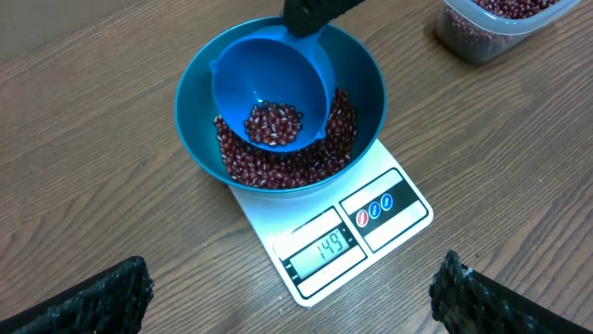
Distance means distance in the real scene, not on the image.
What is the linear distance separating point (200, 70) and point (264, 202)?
13.1 centimetres

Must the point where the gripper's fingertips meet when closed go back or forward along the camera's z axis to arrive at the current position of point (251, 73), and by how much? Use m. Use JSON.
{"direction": "forward", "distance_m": 0.113}

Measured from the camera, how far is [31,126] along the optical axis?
35.7 centimetres

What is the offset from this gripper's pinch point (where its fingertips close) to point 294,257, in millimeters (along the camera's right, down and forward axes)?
(-2, 46, 173)

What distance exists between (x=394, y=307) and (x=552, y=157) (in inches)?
9.27

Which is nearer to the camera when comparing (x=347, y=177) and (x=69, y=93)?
(x=347, y=177)

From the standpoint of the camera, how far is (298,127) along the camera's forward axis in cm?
22.1

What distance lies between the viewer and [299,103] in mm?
213

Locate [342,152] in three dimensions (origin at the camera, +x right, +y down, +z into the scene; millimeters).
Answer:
(41, -14, 275)

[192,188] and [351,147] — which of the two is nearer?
[351,147]

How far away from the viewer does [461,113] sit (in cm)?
34.3

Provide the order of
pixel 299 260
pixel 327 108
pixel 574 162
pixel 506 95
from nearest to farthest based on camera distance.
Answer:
pixel 327 108 < pixel 299 260 < pixel 574 162 < pixel 506 95

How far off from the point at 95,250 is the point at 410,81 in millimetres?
390

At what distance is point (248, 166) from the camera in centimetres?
27.2

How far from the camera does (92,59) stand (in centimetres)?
39.7

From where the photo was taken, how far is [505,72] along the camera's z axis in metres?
0.364

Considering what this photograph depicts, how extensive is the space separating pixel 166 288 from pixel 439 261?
25.5 centimetres

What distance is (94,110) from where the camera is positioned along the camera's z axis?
363mm

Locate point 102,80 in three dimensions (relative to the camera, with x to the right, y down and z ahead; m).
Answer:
(-0.251, -0.112, 0.383)

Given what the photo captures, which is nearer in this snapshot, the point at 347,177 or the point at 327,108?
the point at 327,108

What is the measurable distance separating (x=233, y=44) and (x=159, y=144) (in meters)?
0.196

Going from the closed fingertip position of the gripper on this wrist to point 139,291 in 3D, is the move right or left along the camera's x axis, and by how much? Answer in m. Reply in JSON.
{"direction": "left", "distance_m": 0.047}

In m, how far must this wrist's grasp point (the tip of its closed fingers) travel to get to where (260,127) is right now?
0.149

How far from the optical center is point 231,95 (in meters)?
0.217

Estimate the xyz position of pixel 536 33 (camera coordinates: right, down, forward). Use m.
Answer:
(0.310, -0.174, 0.386)

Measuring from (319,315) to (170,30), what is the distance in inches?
15.89

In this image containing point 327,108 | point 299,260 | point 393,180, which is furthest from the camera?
point 393,180
